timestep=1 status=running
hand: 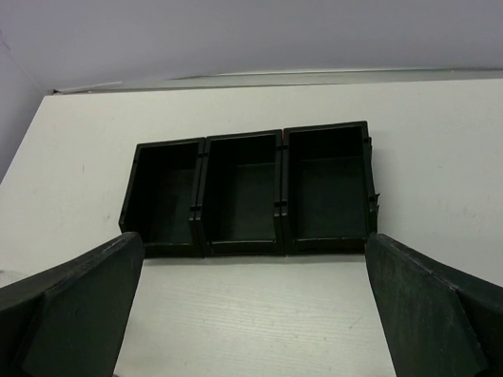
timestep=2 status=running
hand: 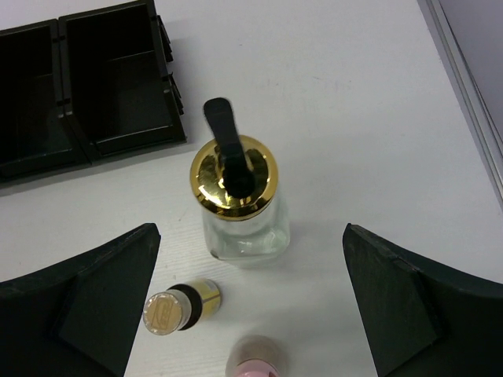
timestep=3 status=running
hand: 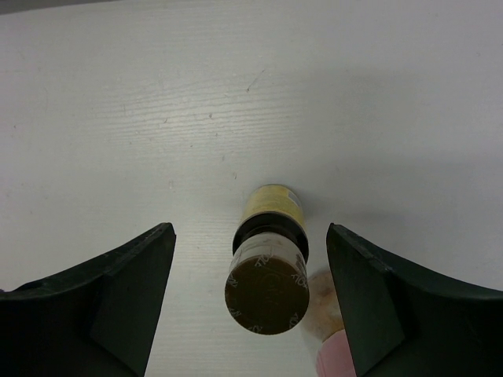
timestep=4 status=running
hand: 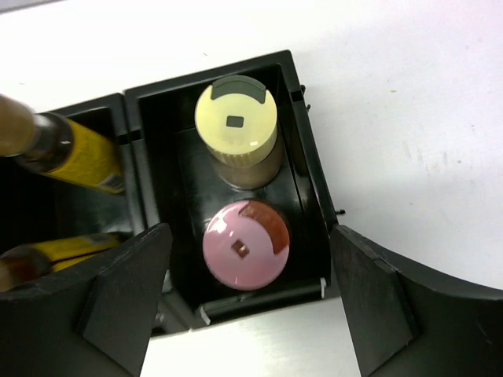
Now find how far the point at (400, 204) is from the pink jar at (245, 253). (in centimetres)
17.2 centimeters
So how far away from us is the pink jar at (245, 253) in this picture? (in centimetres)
16.6 centimeters
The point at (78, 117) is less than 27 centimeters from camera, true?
yes
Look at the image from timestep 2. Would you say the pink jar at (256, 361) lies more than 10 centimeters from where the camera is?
yes
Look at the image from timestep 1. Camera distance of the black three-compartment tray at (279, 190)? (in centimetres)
50.8 centimeters
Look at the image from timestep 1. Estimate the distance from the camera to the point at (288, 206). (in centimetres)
50.1 centimeters
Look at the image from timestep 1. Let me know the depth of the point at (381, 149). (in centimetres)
58.6 centimeters
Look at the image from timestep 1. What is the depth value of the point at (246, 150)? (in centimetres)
60.4 centimeters
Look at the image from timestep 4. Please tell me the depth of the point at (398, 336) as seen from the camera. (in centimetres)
7.8 centimeters
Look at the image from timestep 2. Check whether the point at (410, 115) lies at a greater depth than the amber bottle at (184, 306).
yes
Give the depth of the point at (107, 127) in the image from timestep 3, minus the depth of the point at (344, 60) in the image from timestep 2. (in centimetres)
-18.3 centimeters
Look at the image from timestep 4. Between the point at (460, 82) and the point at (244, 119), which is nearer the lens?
the point at (244, 119)
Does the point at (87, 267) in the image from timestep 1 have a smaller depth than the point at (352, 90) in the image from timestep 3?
yes
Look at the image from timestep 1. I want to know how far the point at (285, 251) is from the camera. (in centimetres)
51.7 centimeters
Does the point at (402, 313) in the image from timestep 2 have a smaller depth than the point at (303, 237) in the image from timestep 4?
yes
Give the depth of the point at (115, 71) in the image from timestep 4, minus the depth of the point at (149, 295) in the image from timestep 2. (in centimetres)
-5.4 centimeters
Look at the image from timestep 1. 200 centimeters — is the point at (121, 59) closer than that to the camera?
yes
